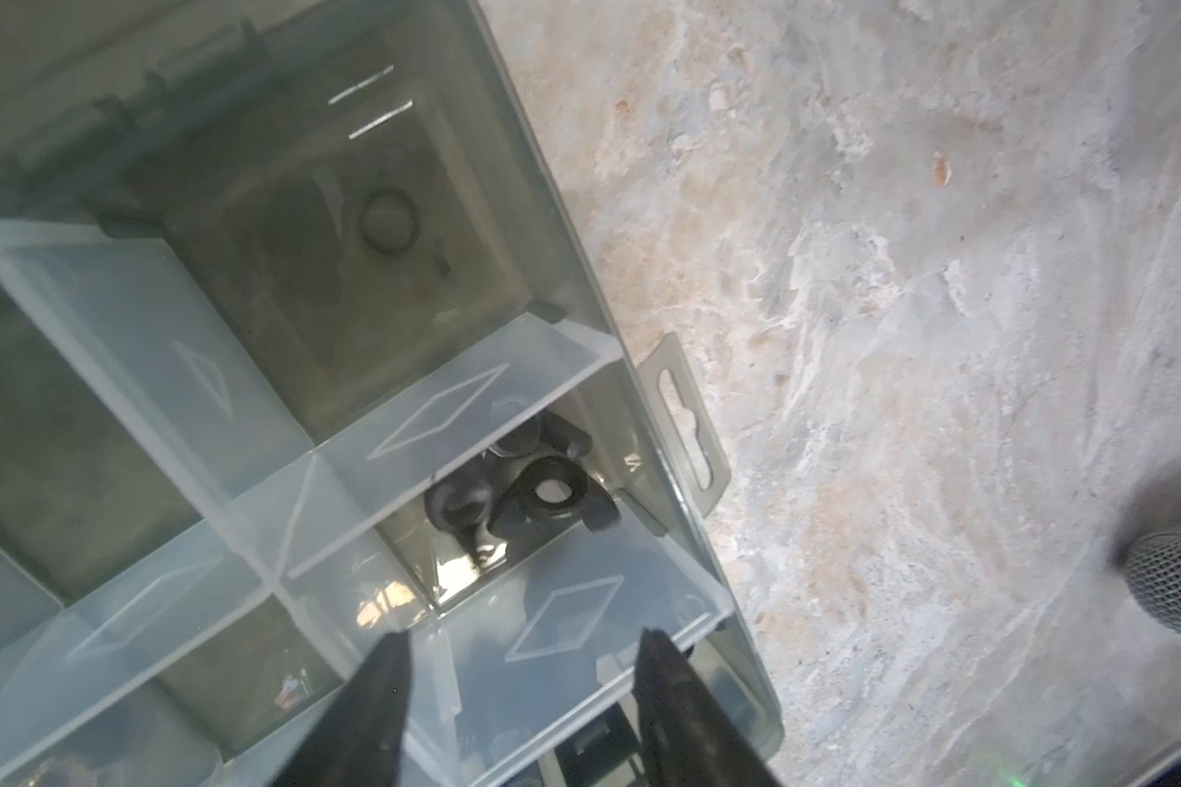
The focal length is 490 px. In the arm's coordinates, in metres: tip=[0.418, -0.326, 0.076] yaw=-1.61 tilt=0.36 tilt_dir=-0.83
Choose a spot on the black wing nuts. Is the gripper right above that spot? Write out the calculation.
Black wing nuts: at (528, 493)
Spot straight below the gripper: (471, 524)
Gap right in the image ≈ 0.016 m
Gap up in the image ≈ 0.008 m
Image right, in the arm's axes = (cos(yaw), sin(yaw)) = (cos(-1.61), sin(-1.61)) = (-0.039, -0.999)
Image up, in the arm's axes = (-sin(yaw), cos(yaw)) = (0.999, -0.039)
Move = gap right · image right + gap up · image up = 0.016 · (-0.039, -0.999) + 0.008 · (0.999, -0.039) = (0.007, -0.016) m
New position = tip + move = (0.418, -0.326) + (0.007, -0.016) = (0.425, -0.342) m
Length of the move = √(0.007² + (-0.016)²) = 0.017 m
Lined up (within 0.02 m)? 0.017 < 0.02, so yes
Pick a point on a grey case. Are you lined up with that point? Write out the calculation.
Grey case: at (511, 126)
Spot straight below the gripper: (471, 524)
Gap right in the image ≈ 0.014 m
Gap up in the image ≈ 0.102 m
Image right, in the arm's axes = (cos(yaw), sin(yaw)) = (cos(-1.61), sin(-1.61)) = (-0.039, -0.999)
Image up, in the arm's axes = (-sin(yaw), cos(yaw)) = (0.999, -0.039)
Move = gap right · image right + gap up · image up = 0.014 · (-0.039, -0.999) + 0.102 · (0.999, -0.039) = (0.101, -0.018) m
New position = tip + move = (0.418, -0.326) + (0.101, -0.018) = (0.519, -0.344) m
Length of the move = √(0.101² + (-0.018)²) = 0.103 m
Lined up (within 0.02 m)? 0.103 ≥ 0.02, so no
